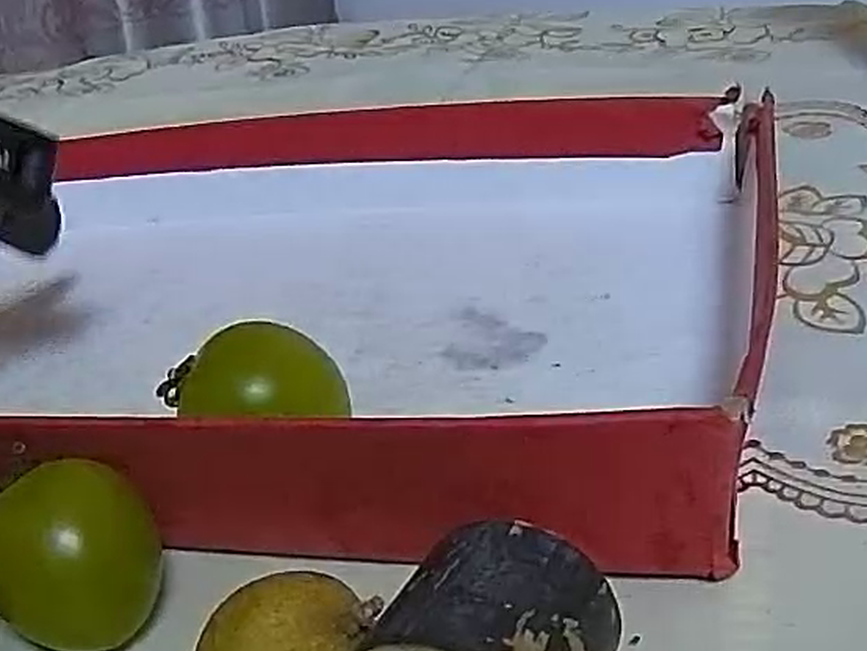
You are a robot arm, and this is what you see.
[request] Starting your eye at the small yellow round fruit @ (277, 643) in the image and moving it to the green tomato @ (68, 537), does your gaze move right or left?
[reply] left
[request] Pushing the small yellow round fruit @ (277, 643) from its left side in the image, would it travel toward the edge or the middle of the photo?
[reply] the middle
